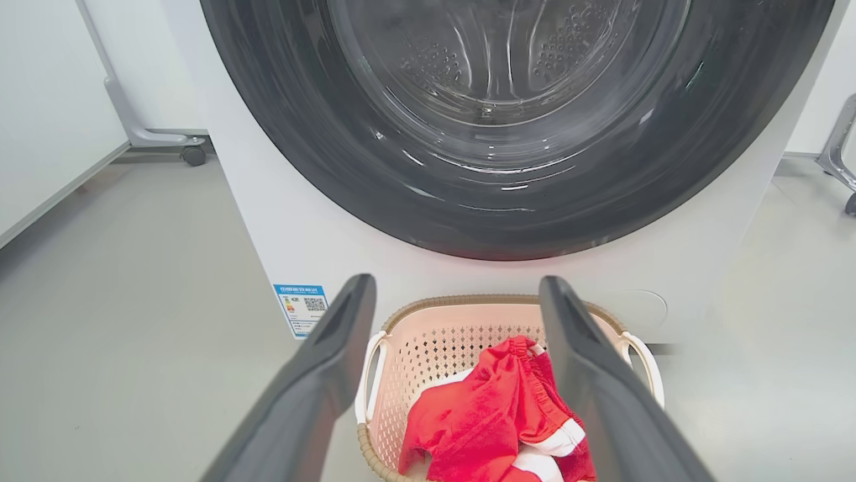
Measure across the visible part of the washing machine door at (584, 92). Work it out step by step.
Real size ≈ 44.6 cm
Endpoints: (239, 92), (789, 92)
Size in pixels = 789 − 239 = 550 px
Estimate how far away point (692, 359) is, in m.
0.589
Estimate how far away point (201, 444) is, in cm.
49.7
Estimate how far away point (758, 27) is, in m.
0.294
